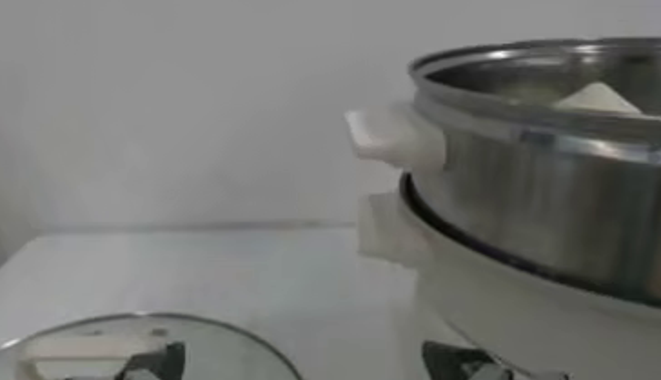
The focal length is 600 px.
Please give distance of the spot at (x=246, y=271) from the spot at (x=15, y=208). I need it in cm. 31.0
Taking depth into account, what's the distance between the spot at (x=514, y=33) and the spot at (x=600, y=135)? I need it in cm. 43.6
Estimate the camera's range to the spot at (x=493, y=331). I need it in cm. 30.5
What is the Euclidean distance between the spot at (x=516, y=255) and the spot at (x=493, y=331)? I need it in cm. 4.9
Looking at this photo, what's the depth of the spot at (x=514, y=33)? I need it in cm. 64.0
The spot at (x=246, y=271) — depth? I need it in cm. 59.9
